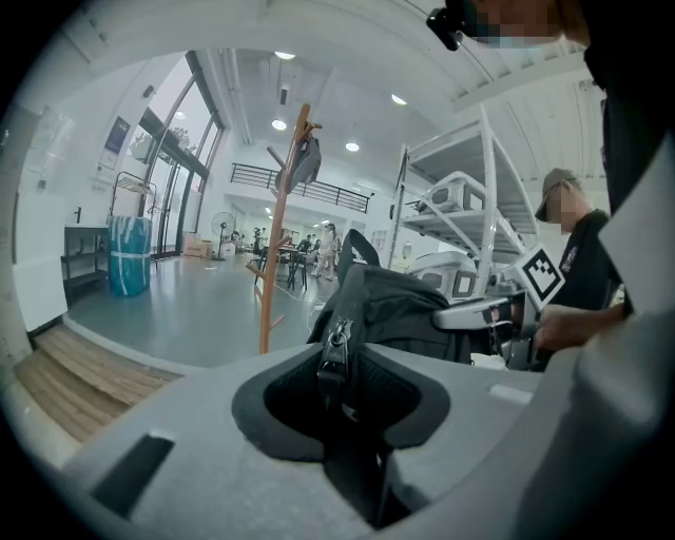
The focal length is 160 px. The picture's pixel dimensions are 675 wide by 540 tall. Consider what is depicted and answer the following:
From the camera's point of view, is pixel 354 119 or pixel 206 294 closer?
pixel 206 294

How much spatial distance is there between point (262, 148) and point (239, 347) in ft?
22.540

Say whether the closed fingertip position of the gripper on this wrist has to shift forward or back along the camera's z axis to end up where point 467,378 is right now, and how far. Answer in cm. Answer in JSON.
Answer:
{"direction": "back", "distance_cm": 5.6}

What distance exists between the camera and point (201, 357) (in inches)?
33.96

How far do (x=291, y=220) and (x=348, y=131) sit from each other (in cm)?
378.0

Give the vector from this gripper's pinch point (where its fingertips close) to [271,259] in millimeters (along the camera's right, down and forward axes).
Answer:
(-237, -78, 419)

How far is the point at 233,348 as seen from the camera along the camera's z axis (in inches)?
42.10

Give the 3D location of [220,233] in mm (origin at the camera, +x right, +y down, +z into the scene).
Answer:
(-3422, -987, 4028)

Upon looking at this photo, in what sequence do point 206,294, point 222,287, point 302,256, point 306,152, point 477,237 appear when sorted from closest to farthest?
point 306,152, point 477,237, point 206,294, point 222,287, point 302,256

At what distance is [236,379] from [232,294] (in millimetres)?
2522

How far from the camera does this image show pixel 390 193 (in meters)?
6.569

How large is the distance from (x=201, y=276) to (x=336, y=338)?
11.110ft

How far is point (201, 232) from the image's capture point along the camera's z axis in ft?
13.305

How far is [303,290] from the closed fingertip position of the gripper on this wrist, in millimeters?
2941

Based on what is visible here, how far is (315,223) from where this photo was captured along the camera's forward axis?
617.5 cm

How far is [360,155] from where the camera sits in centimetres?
543.1

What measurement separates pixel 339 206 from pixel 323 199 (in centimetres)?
69.1

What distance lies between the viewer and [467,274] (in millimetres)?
715

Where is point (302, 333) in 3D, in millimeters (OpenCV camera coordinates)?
(-359, 676, 1526)

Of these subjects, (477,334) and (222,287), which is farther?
(222,287)

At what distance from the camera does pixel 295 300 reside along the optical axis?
8.012 feet

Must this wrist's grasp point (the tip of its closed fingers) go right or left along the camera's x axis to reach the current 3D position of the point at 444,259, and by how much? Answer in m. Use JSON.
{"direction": "right", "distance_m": 0.530}

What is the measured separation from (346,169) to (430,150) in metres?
6.279

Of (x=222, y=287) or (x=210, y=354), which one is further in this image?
(x=222, y=287)

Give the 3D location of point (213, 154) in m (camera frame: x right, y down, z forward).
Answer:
(-3.988, -3.632, 3.710)

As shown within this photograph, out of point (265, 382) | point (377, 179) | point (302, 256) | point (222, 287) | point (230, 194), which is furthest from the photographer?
point (377, 179)

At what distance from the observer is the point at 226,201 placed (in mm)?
4853
